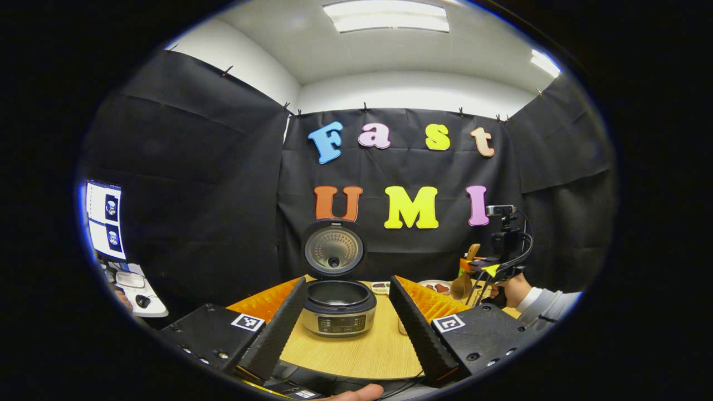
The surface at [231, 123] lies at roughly 756mm from the camera.
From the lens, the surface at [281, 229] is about 1118mm away.
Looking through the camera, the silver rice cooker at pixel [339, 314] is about 335mm away.
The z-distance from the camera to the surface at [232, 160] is 811mm.
